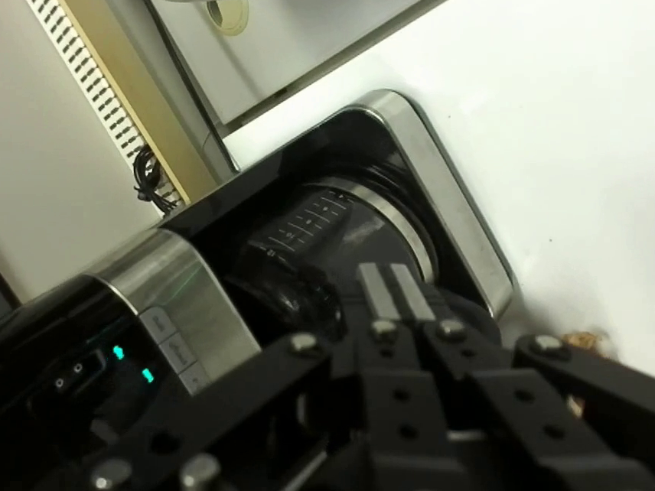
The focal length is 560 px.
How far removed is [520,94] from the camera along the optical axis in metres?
0.391

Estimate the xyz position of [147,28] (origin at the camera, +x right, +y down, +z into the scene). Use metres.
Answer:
(-0.220, -0.266, 0.671)

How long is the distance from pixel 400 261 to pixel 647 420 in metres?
0.262

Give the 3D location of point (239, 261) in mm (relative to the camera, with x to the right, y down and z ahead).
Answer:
(-55, 10, 349)

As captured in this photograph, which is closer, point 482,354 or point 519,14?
point 482,354

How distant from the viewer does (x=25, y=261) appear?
570mm

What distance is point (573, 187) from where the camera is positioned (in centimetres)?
39.8

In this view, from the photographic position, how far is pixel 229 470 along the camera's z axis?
93 millimetres

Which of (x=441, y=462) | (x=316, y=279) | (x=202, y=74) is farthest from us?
(x=202, y=74)

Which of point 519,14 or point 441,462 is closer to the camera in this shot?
point 441,462

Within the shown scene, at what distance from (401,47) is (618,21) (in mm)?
138

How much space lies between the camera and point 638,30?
35.0 cm

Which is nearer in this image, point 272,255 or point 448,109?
point 272,255

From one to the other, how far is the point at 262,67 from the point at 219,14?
80mm

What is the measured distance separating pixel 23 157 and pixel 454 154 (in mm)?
455

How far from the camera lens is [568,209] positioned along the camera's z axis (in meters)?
0.405

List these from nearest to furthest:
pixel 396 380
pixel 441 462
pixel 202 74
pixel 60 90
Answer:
pixel 441 462, pixel 396 380, pixel 60 90, pixel 202 74

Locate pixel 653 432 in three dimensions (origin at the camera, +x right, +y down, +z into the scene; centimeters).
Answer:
(6.0, 3.5, 11.0)

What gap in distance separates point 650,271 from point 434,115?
0.591 feet

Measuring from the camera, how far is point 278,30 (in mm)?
630

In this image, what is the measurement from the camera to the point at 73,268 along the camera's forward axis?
0.600 metres

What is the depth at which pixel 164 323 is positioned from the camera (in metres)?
0.246

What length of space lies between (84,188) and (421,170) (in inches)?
16.17
